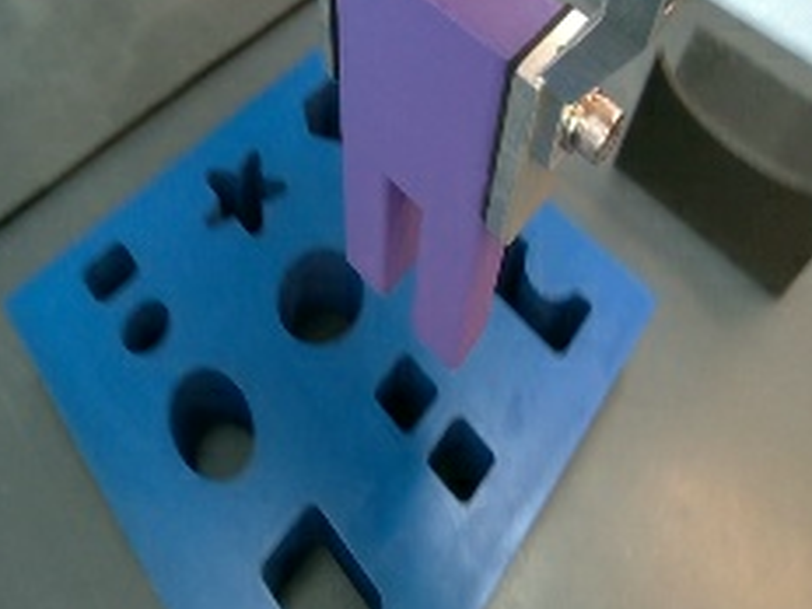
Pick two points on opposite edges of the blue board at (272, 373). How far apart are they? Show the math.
True span ~ 23.4 cm
Edge pixels: (73, 247), (523, 532)
Span in pixels = sqrt((523 - 73)**2 + (532 - 247)**2) = 533 px
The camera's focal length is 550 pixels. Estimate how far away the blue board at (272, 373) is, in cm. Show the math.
Depth = focal length * true span / span in pixels = 550 * 23.4 / 533 = 24.1 cm
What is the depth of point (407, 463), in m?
0.230
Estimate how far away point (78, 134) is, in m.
0.358
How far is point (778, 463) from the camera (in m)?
0.286
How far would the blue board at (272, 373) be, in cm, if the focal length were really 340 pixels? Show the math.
Depth = focal length * true span / span in pixels = 340 * 23.4 / 533 = 14.9 cm
